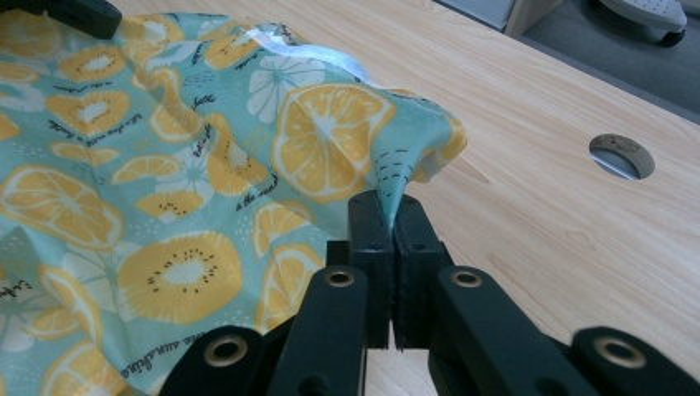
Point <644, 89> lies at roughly 122.1 cm from the camera.
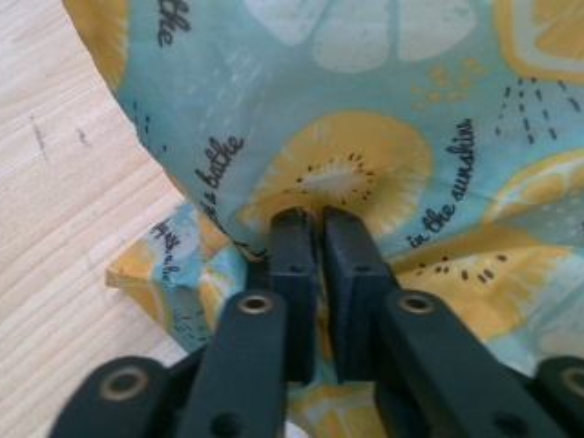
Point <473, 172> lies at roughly 11.4 cm from the camera.
